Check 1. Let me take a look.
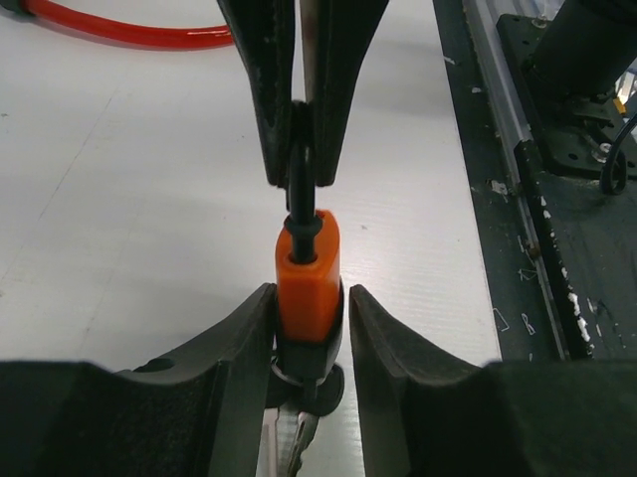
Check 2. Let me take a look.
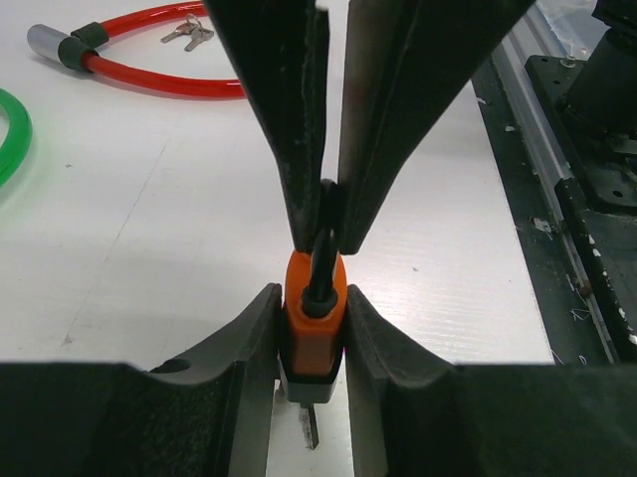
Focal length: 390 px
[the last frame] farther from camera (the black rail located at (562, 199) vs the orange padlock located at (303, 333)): the black rail
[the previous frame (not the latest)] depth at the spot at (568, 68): 10.8 inches
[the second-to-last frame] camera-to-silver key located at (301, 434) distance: 6.1 inches
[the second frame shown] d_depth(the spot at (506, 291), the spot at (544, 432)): 7.3 inches
